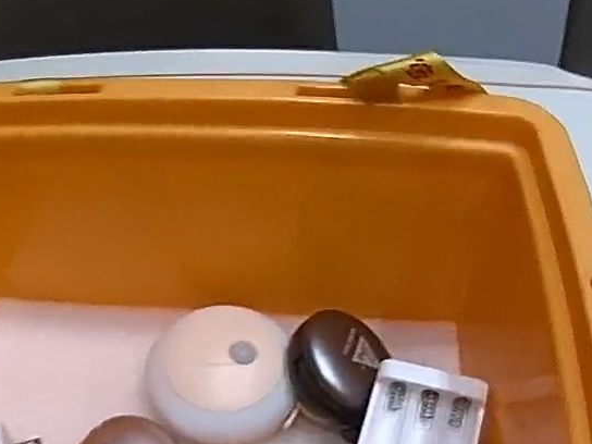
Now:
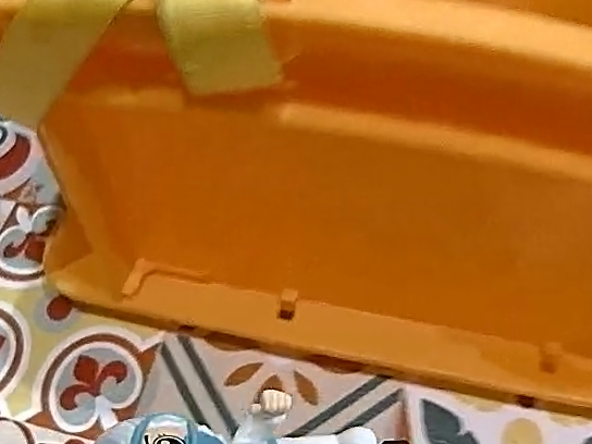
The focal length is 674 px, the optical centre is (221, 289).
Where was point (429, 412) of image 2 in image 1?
out of view
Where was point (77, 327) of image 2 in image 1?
out of view
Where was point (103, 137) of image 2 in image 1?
out of view
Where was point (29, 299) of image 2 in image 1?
out of view
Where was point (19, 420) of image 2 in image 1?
out of view
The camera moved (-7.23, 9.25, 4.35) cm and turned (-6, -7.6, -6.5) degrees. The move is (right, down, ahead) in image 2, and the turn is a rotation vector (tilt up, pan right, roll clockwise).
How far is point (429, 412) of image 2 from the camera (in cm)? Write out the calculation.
Same point in image 1: out of view, so can't triangulate
Estimated depth ~ 22.6 cm
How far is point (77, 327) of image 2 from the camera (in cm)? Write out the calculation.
Same point in image 1: out of view, so can't triangulate
Estimated depth ~ 26.1 cm
